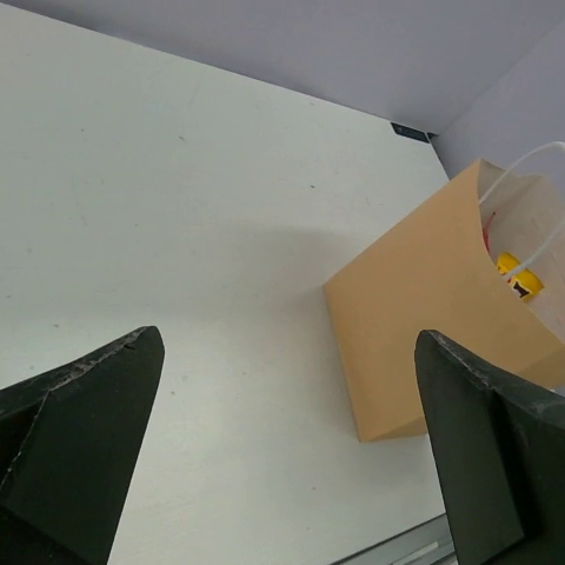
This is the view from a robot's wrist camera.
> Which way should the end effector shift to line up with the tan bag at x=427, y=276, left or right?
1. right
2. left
1
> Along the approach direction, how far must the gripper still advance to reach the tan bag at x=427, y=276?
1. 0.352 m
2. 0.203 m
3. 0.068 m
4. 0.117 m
2
